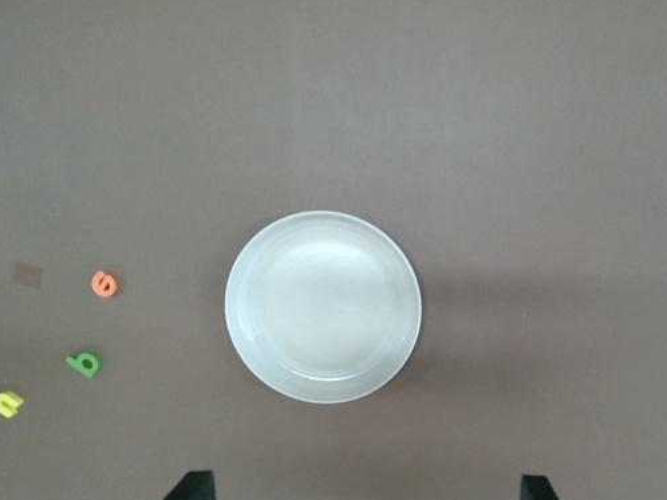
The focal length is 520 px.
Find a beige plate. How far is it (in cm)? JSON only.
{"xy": [324, 307], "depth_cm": 54.2}
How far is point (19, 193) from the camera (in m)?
0.529
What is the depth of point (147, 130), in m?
0.516
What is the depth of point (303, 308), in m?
0.542
